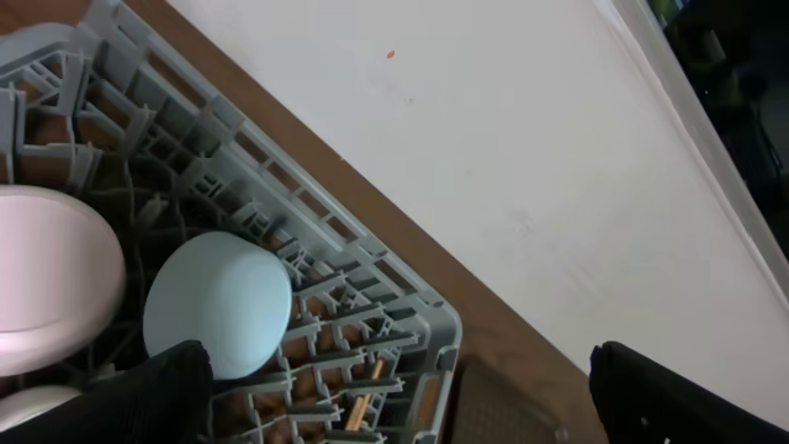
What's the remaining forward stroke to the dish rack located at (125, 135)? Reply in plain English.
That'd be 27.0 cm.
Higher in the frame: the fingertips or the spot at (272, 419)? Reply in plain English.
The fingertips are higher in the frame.
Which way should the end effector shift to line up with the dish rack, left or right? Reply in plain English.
Easy: left.
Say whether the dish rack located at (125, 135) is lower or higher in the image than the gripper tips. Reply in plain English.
In the image, the dish rack located at (125, 135) appears higher than the gripper tips.
